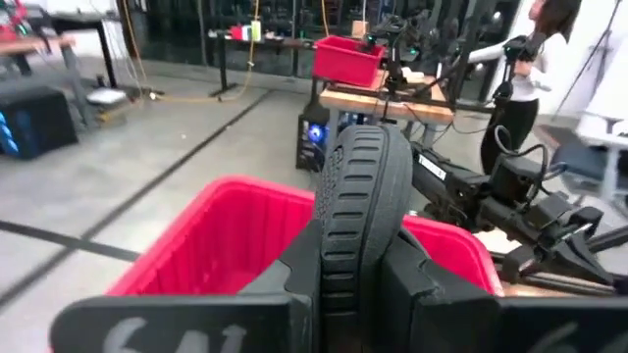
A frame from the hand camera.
less depth (the spot at pixel (x=290, y=98) vs the spot at pixel (x=74, y=156)): spot at pixel (x=74, y=156)
camera proximity the spot at pixel (x=605, y=235) vs the spot at pixel (x=54, y=145): spot at pixel (x=605, y=235)
the spot at pixel (x=67, y=109) observed depth (m): 3.0
the spot at pixel (x=596, y=116) depth estimate (m): 2.1
